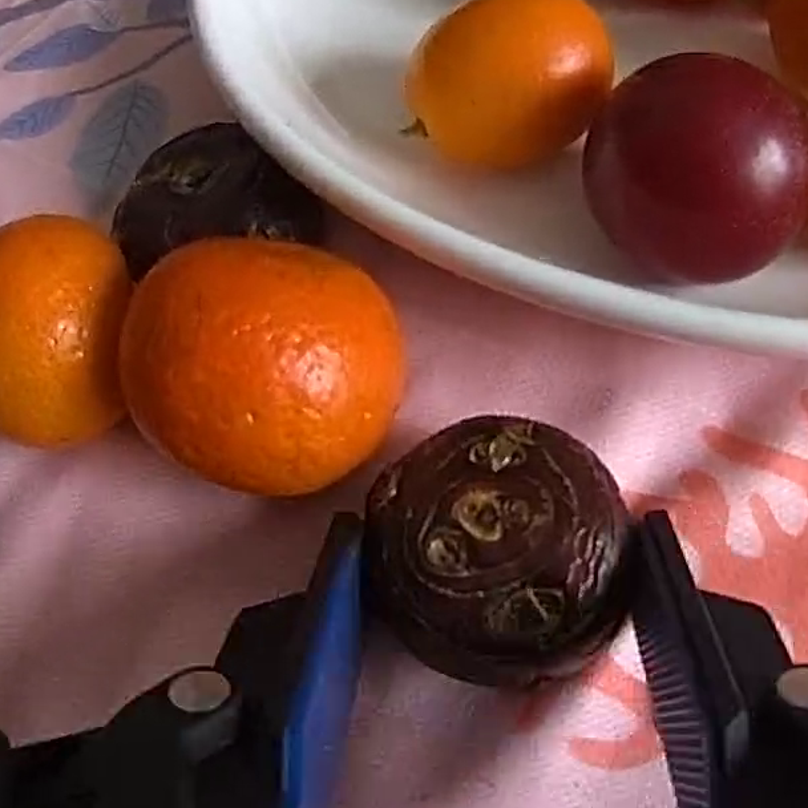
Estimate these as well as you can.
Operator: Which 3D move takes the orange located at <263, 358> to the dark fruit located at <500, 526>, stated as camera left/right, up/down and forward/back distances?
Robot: right by 32 mm, down by 23 mm, forward by 1 mm
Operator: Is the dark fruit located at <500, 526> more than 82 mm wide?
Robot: no
